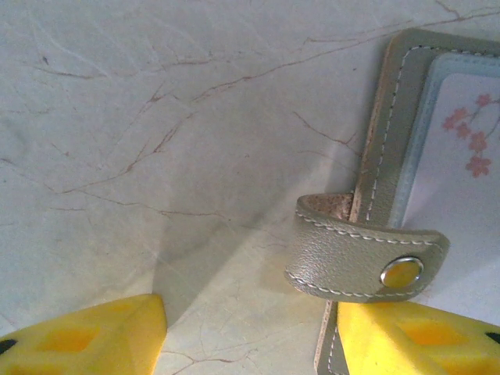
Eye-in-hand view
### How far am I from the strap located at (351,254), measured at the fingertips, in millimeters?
40 millimeters.

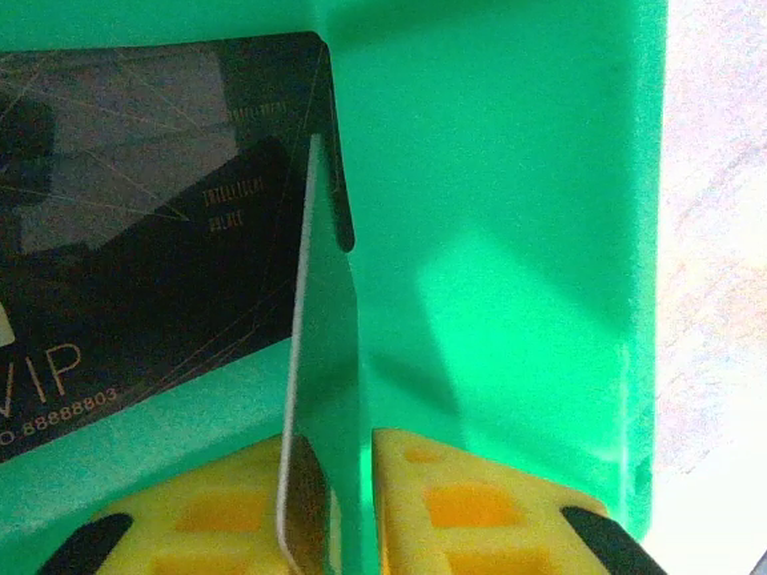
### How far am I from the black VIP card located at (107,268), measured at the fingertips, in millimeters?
58 millimeters.

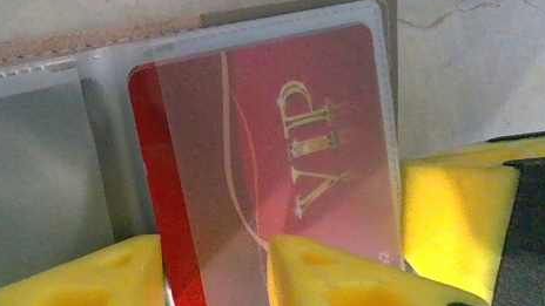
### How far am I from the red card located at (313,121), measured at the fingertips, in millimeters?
37 millimeters.

